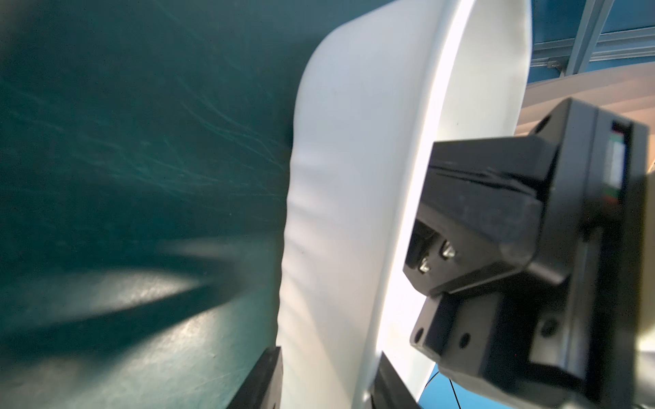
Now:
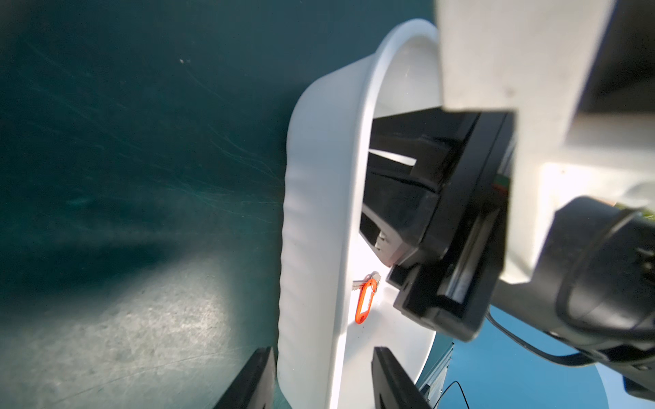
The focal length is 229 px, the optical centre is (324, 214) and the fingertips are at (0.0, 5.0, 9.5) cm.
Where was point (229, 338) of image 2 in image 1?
[212, 366]
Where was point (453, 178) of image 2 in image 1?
[556, 183]
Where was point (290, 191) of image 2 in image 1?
[297, 181]
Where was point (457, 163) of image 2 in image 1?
[558, 163]
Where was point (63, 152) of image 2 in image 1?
out of view
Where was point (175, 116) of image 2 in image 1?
[121, 59]
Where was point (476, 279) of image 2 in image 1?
[602, 343]
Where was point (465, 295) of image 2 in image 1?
[588, 369]
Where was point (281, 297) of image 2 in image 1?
[280, 311]
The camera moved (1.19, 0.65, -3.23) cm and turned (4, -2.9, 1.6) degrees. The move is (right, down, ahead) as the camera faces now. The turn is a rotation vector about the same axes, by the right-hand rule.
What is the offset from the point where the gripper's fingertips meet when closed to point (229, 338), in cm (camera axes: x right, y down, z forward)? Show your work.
Same point in image 1: (212, 366)
Lens distortion: small
Without the rotation = (212, 366) rotated by (-4, 2.9, -1.6) degrees = (225, 389)
Parallax in y = 389 - 338 = 51 px
Pixels from centre = 389 - 214 = 175 px
Depth = (focal length · move down - pixels from centre · move ahead) / parallax = (229 · 0.65 - 175 · (-3.23)) / 51 = (148.85 - (-565.25)) / 51 = 714.1 / 51 = 14.0 cm
Right of the camera ≈ -5.8 cm
Down from the camera ≈ 7.1 cm
Offset = (right, down, depth) - fingertips = (-5.8, 7.1, 14.0) - (0.0, 5.0, 9.5) = (-5.8, 2.1, 4.5) cm
Between the fingers? no
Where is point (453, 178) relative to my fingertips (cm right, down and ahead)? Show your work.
Same point in image 1: (556, 183)
Lens distortion: small
Without the rotation = (556, 183) rotated by (-4, 2.9, -1.6) degrees = (578, 191)
Parallax in x = 578 - 453 = 125 px
Pixels from centre = 578 - 324 = 254 px
Depth = (focal length · move right - pixels from centre · move ahead) / parallax = (229 · 1.19 - 254 · (-3.23)) / 125 = (272.51 - (-820.42)) / 125 = 1092.93 / 125 = 8.7 cm
Right of the camera = (x - centre x) · depth / focal length = (453 - 324) · 8.7 / 229 = 4.9 cm
Down from the camera = (y - centre y) · depth / focal length = (178 - 214) · 8.7 / 229 = -1.4 cm
Offset = (right, down, depth) - fingertips = (4.9, -1.4, 8.7) - (0.0, 5.0, 9.5) = (4.9, -6.4, -0.8) cm
Between the fingers? no
